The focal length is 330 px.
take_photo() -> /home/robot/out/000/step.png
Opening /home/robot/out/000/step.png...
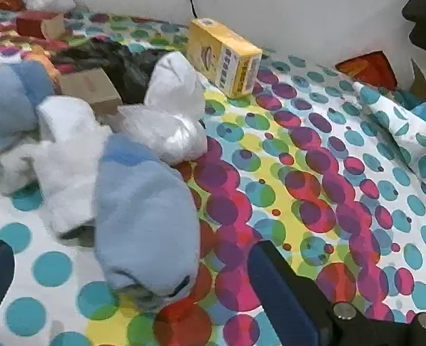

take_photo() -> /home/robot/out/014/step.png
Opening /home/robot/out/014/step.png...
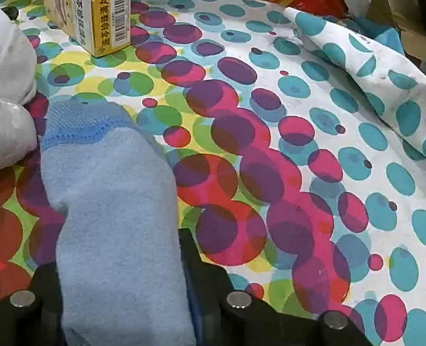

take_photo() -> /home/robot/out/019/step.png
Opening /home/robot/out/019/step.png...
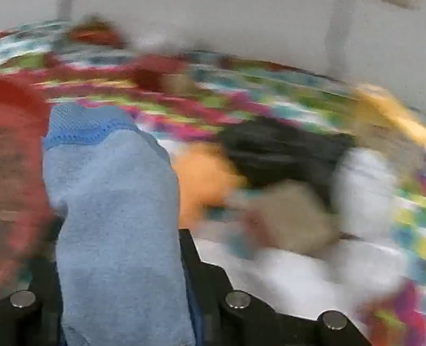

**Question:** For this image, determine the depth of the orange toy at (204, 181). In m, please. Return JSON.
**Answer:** {"estimate_m": 0.214}

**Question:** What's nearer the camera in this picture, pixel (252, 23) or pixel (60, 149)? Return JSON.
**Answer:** {"estimate": "pixel (60, 149)"}

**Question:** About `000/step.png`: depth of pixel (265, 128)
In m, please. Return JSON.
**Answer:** {"estimate_m": 0.300}

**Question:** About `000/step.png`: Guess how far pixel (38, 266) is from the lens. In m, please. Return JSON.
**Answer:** {"estimate_m": 0.170}

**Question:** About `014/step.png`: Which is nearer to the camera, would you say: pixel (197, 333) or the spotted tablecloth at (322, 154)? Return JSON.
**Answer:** {"estimate": "pixel (197, 333)"}

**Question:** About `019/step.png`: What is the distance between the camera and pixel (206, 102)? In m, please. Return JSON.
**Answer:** {"estimate_m": 0.328}

